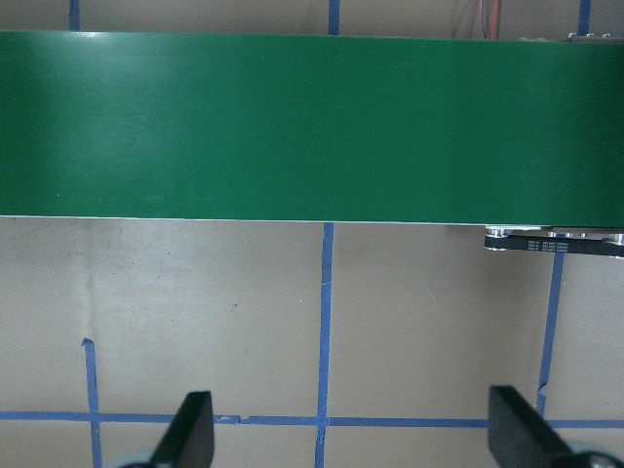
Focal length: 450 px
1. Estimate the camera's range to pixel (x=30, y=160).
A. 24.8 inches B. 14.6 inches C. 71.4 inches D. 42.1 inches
B
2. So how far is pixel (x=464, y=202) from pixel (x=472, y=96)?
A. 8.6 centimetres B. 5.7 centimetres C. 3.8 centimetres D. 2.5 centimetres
A
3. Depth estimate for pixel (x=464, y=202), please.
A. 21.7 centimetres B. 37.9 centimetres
B
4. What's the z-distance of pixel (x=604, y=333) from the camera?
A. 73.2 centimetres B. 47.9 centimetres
B
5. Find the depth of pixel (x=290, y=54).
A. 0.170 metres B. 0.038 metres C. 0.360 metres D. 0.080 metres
C
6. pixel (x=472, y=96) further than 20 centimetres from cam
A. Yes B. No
A
